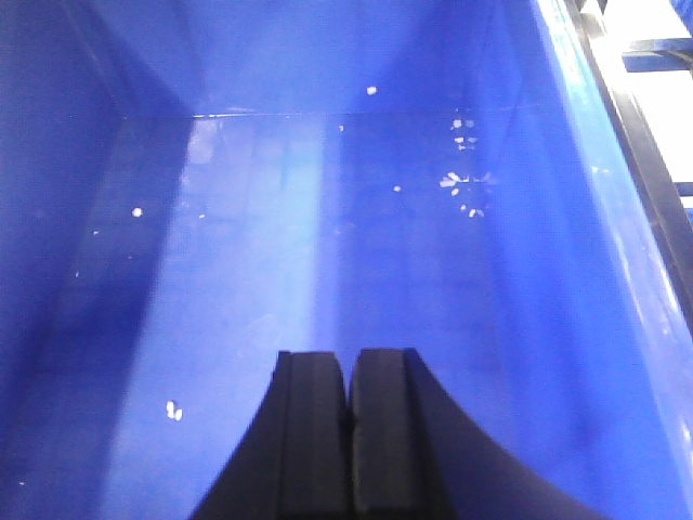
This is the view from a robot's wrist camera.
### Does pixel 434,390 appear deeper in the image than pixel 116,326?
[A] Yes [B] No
B

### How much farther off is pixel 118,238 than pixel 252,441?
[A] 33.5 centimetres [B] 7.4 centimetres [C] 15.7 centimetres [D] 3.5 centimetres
A

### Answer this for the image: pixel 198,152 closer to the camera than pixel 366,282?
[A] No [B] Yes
A

